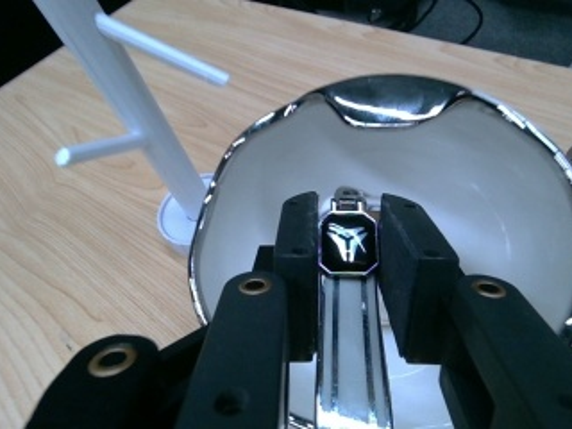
Q: Is it the surface at [571, 322] or the bowl at [513, 179] that's closer to the camera?
A: The surface at [571, 322].
Q: the surface at [202, 18] vs the surface at [185, 88], which is further away
A: The surface at [202, 18].
Q: Could you tell me how far apart the surface at [454, 145] and the bowl at [513, 179] really are?
A: Roughly 27 mm.
Q: Which of the surface at [454, 145] and the surface at [567, 38] is the camera farther from?
A: The surface at [567, 38].
Q: Say whether the surface at [354, 243] sits closer to the lens than the surface at [401, 54] does.
A: Yes.
